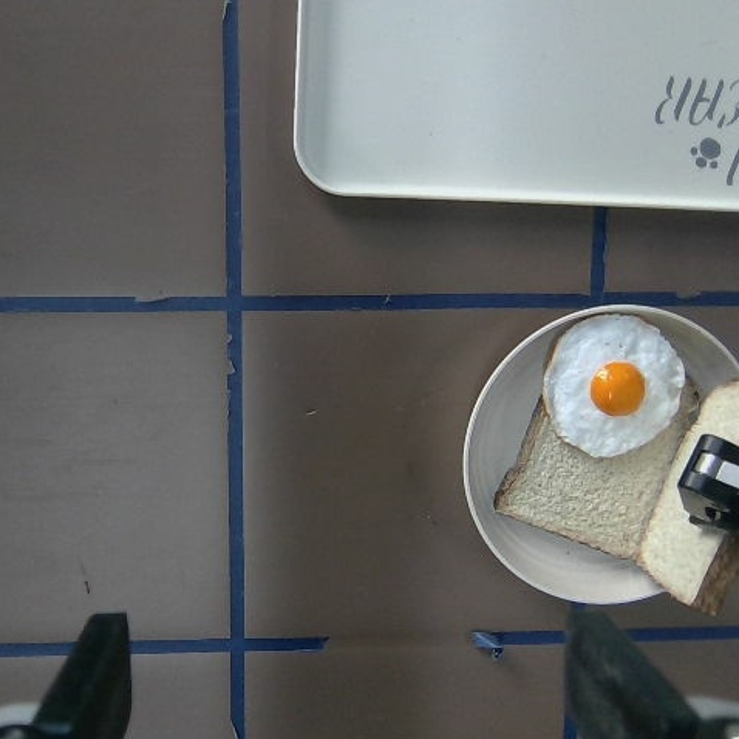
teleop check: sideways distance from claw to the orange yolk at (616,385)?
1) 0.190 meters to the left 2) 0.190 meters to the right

2

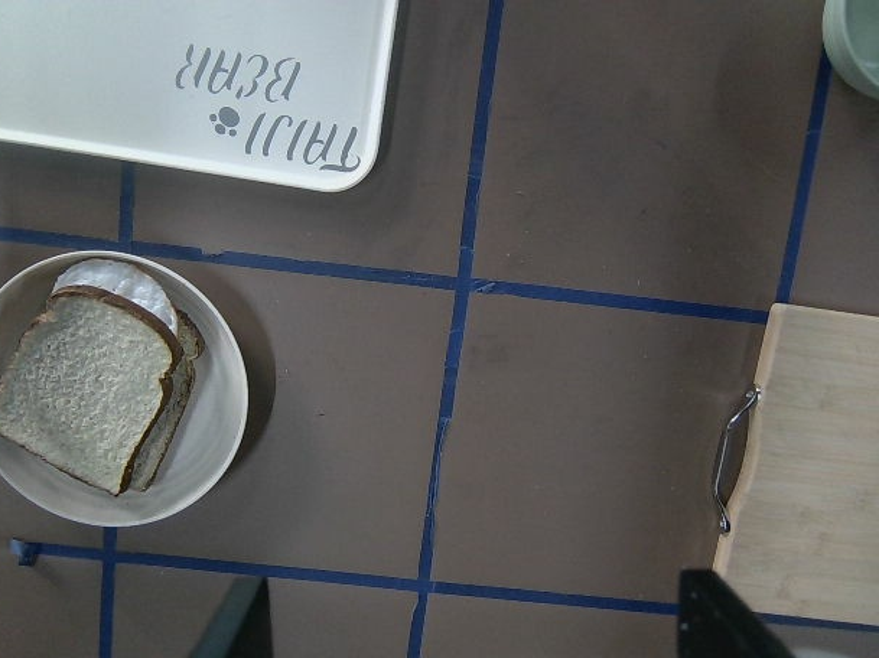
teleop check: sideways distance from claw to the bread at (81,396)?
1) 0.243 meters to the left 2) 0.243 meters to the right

1

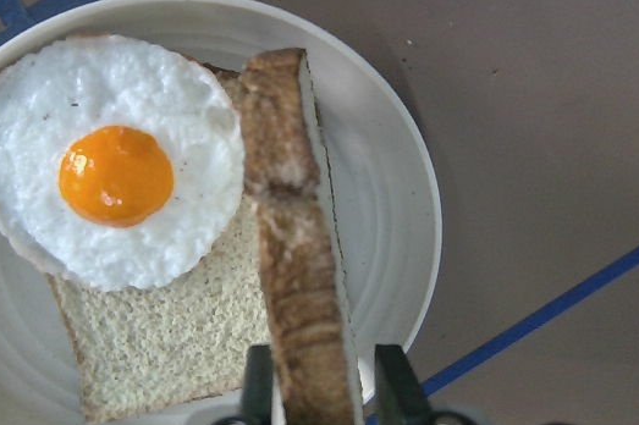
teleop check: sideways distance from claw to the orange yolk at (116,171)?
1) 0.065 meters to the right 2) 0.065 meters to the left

2

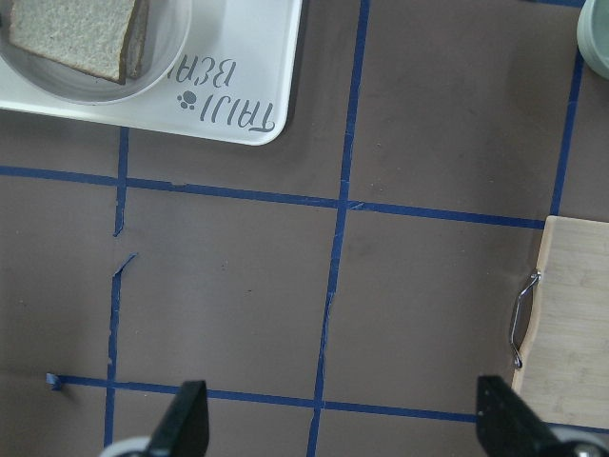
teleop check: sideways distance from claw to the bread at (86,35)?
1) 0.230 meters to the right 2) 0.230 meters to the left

2

